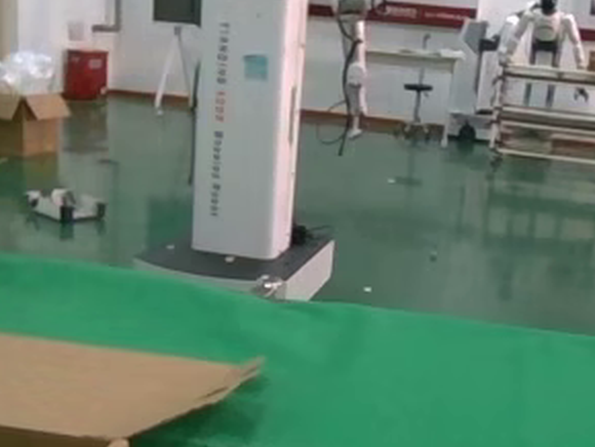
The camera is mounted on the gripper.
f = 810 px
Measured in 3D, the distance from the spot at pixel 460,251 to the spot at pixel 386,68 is 137.3 in.
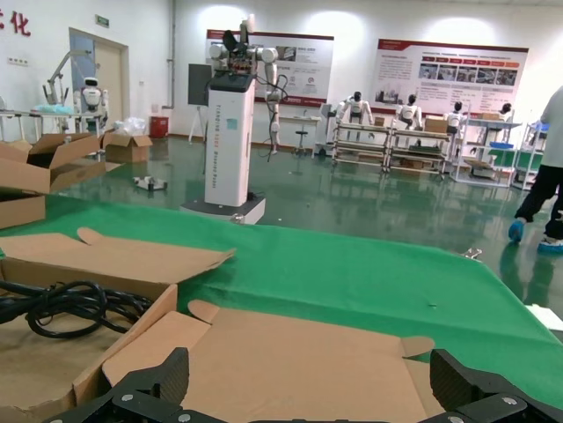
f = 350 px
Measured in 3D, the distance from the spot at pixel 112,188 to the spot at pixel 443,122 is 219.5 in.
